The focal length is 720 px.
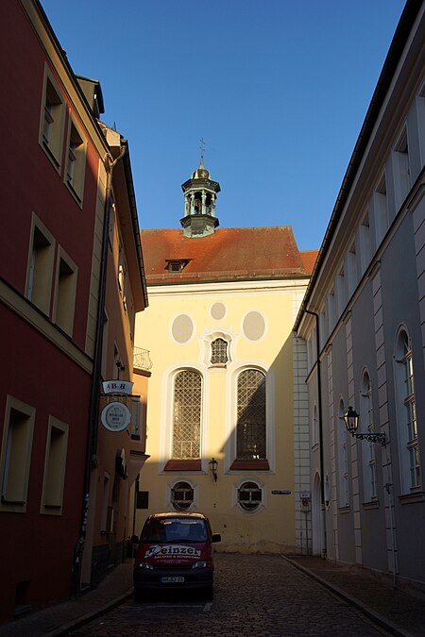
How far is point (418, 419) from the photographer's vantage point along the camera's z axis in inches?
530

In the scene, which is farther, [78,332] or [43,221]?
[78,332]

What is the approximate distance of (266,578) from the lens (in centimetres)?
1850

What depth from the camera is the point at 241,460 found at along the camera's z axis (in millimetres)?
33344

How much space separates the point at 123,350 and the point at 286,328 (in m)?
14.2

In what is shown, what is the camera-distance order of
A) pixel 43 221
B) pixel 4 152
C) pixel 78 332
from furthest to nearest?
pixel 78 332, pixel 43 221, pixel 4 152

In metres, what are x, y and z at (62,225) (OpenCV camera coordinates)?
(-2.74, -1.71, 13.10)

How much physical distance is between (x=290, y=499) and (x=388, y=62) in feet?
74.1

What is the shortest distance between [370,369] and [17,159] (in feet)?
34.6

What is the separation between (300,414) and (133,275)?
490 inches

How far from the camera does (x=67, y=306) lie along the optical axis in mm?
13594

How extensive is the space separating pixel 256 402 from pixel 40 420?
23.4m

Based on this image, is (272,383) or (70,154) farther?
(272,383)

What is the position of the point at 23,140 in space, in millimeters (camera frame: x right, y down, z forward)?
(-2862, -2698, 10820)

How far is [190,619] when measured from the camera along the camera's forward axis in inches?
436

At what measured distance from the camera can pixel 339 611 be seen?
39.3 feet

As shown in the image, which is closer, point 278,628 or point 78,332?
point 278,628

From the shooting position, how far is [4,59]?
10.1m

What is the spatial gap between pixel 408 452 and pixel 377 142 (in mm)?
6848

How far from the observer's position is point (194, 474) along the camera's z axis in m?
33.4

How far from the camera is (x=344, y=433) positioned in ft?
73.7

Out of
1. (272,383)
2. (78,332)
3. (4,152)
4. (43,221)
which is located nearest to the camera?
(4,152)

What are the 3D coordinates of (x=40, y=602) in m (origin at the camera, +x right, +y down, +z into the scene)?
(-2.75, 4.53, 11.41)
